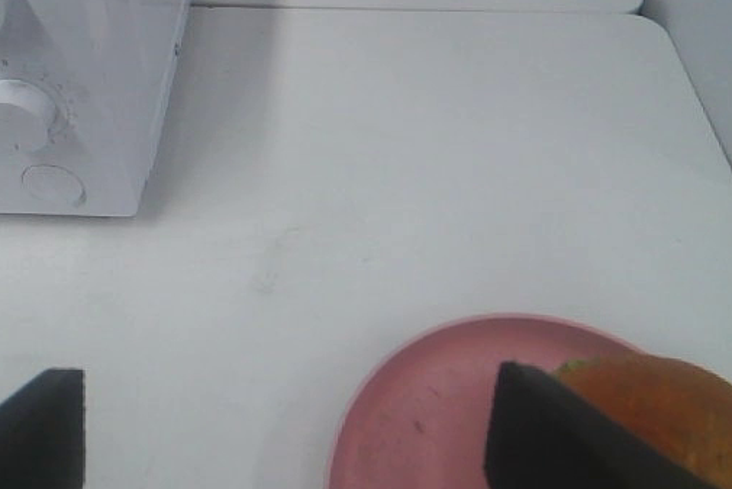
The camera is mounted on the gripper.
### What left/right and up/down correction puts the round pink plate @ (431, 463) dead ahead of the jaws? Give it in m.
Right by 0.077 m / down by 0.168 m.

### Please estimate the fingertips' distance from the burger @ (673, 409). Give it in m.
Approx. 0.223 m.

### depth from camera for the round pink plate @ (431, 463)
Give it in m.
Approx. 0.367 m.

